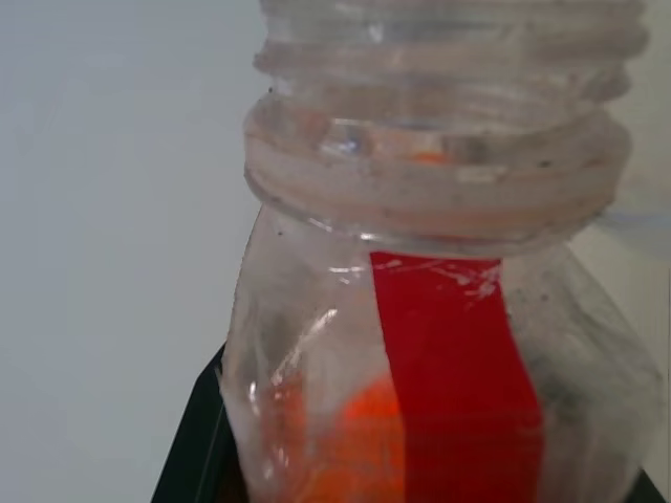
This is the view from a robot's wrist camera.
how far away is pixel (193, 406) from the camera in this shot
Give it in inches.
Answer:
approx. 2.7 in
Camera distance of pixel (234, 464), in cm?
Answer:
approx. 6.1 cm
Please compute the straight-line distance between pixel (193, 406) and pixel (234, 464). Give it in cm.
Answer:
approx. 1.2 cm
